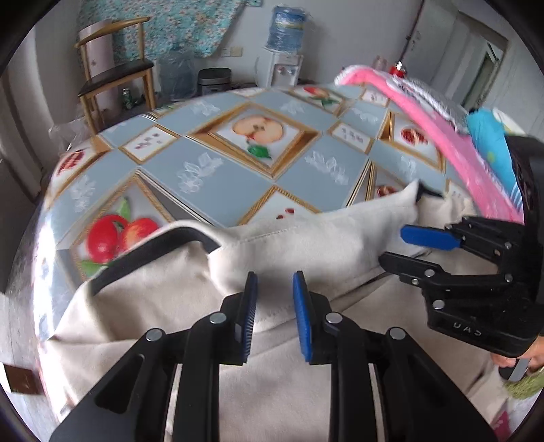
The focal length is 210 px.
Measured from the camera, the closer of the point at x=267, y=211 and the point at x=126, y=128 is the point at x=267, y=211.
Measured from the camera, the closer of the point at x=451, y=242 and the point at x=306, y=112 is the point at x=451, y=242.
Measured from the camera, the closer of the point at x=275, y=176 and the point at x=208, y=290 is the point at x=208, y=290.
